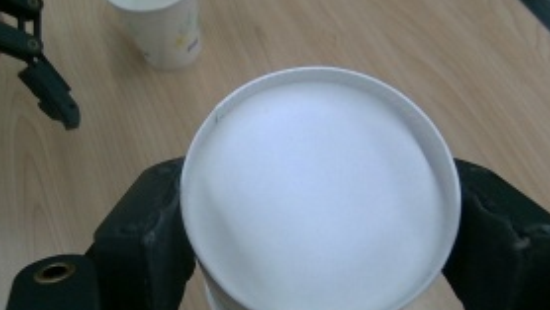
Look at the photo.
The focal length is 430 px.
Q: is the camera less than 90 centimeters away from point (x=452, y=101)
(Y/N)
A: Y
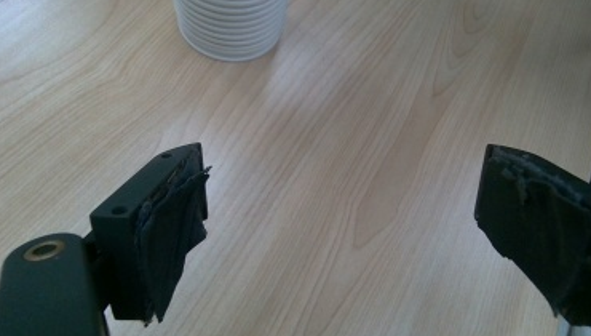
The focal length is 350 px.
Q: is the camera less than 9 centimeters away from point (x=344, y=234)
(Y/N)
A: N
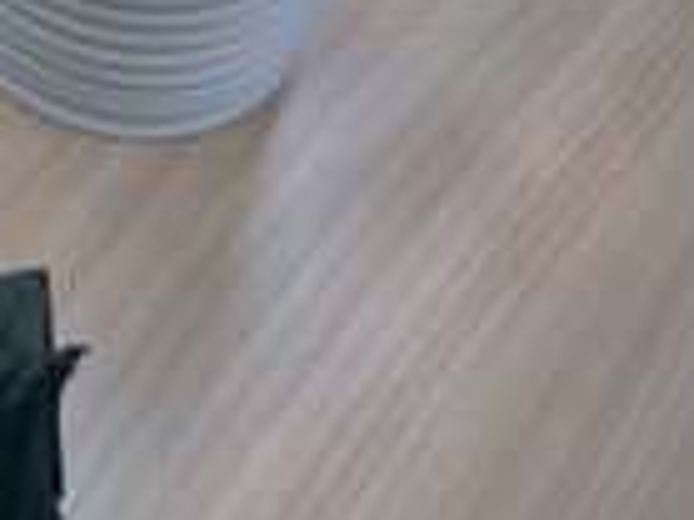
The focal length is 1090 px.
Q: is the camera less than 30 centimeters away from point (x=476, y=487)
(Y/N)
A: Y
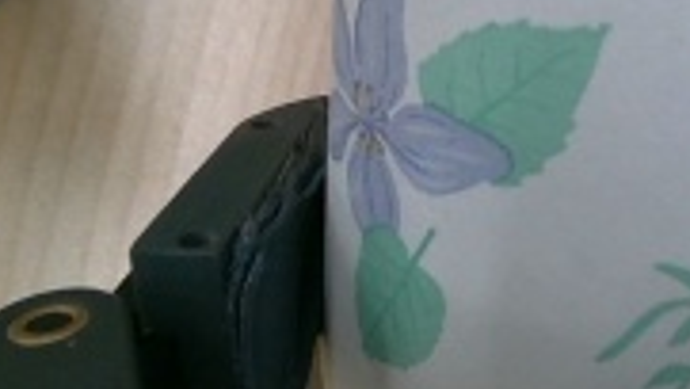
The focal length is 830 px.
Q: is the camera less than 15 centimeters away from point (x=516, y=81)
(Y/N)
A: Y
